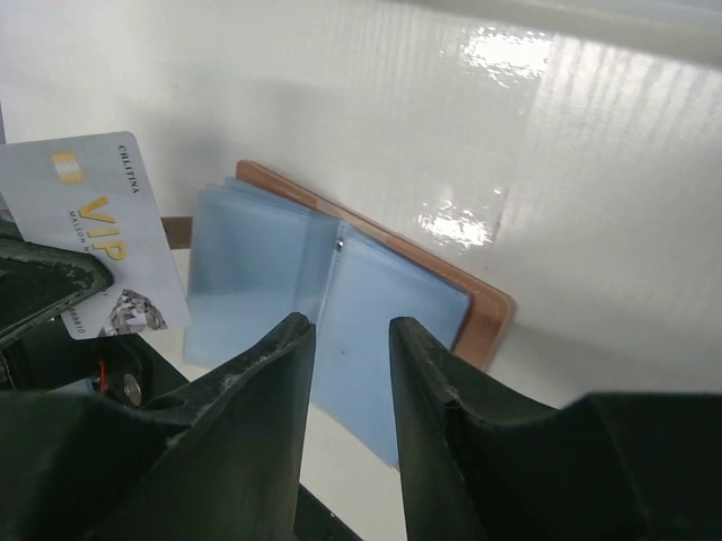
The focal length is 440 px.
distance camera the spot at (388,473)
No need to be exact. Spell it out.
twenty-two centimetres
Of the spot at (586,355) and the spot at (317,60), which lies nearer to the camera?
the spot at (586,355)
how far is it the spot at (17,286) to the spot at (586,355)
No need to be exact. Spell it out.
twenty-one centimetres
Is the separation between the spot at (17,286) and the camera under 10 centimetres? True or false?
false
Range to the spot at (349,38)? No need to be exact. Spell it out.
eighteen centimetres
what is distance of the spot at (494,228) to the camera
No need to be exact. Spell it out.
sixteen centimetres
